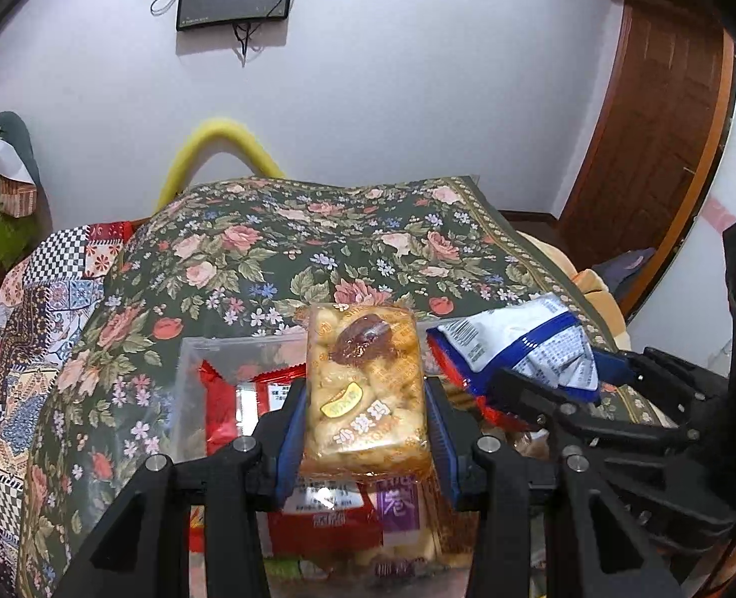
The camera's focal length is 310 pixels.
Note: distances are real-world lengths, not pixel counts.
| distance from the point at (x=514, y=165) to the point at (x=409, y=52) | 36.9 in |
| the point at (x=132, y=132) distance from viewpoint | 31.4 in |
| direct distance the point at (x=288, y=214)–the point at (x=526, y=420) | 16.7 in |
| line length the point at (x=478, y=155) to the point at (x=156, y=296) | 63.9 in |
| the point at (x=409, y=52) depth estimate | 38.0 in |
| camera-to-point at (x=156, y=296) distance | 10.0 in |
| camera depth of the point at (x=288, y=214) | 17.6 in |
